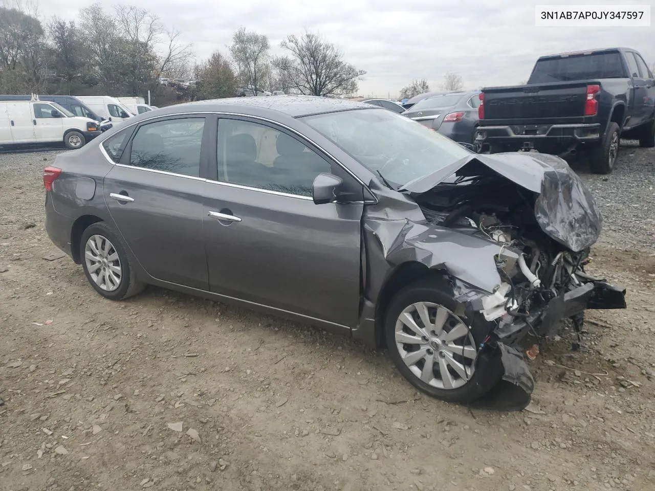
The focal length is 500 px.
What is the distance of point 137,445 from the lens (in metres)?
2.74

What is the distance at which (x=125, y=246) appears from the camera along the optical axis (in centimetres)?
417

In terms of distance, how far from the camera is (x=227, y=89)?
140 feet

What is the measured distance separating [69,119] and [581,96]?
17465 millimetres

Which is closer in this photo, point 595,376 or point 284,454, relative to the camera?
point 284,454

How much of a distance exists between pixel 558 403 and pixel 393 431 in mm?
974

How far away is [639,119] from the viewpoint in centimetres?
929

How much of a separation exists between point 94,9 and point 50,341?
2084 inches

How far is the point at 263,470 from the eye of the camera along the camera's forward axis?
8.29 feet

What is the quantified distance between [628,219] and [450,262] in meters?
4.75

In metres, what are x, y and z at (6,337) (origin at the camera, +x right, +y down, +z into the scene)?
(-2.53, 0.73, 3.97)

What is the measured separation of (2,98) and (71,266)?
2056 cm

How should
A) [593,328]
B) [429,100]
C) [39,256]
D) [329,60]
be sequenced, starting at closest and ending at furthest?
[593,328] → [39,256] → [429,100] → [329,60]

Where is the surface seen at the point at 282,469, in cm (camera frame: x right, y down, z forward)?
(-22, 112, 253)

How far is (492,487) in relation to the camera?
2346mm

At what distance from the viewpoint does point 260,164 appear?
3.49 metres

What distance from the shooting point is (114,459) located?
265cm

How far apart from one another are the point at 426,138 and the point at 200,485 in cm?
289

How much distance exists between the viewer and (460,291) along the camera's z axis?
2643mm

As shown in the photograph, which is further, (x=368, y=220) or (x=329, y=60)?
(x=329, y=60)

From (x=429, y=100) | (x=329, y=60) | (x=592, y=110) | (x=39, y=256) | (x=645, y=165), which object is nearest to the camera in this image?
(x=39, y=256)

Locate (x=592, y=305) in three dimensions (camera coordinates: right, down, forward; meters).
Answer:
(1.75, 0.40, 3.33)

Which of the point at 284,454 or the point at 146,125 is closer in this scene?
the point at 284,454
